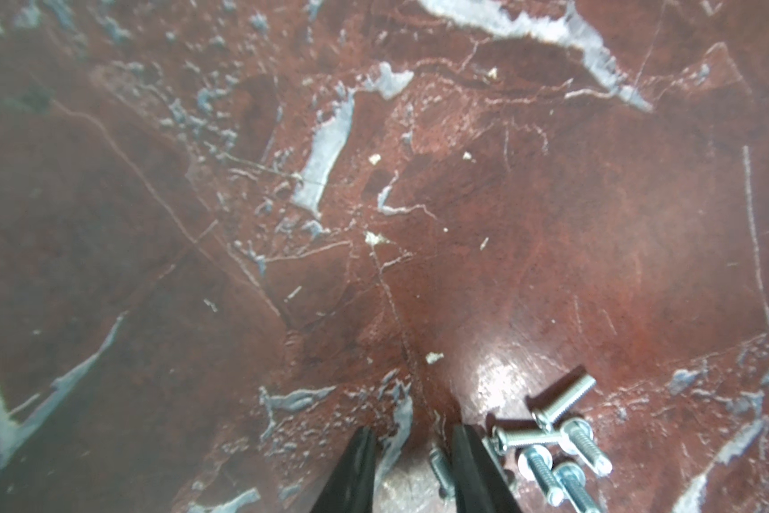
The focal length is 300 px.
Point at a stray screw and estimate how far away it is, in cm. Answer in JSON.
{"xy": [577, 433], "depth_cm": 9.9}
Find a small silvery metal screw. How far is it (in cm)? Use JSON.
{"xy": [535, 459], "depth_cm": 9.9}
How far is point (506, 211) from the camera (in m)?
0.094
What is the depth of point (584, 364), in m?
0.100
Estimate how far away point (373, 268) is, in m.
0.093
